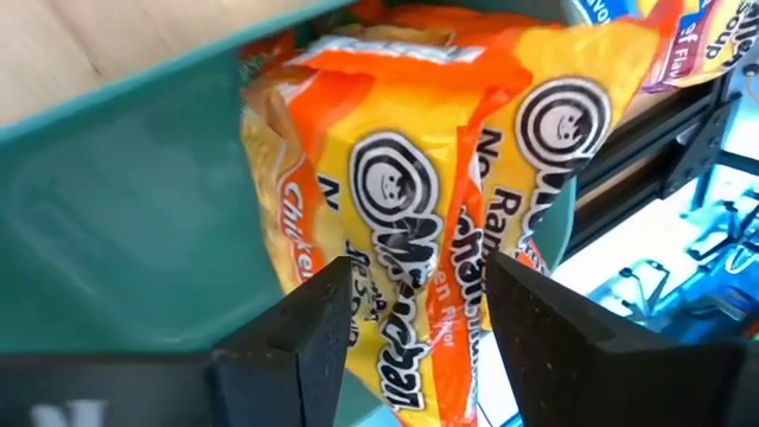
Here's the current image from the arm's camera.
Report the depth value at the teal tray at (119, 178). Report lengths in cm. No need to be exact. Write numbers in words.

fifteen centimetres

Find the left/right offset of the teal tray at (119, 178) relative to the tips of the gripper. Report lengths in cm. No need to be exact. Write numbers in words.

eleven centimetres to the left

